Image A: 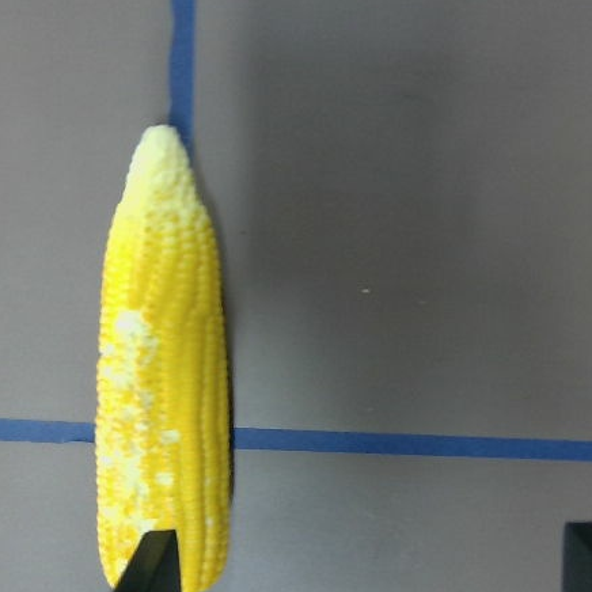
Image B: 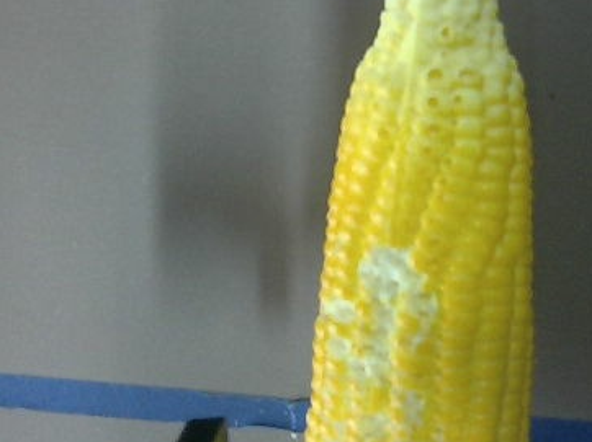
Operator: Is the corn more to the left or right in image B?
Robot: Right.
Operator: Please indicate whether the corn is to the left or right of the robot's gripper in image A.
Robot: Left.
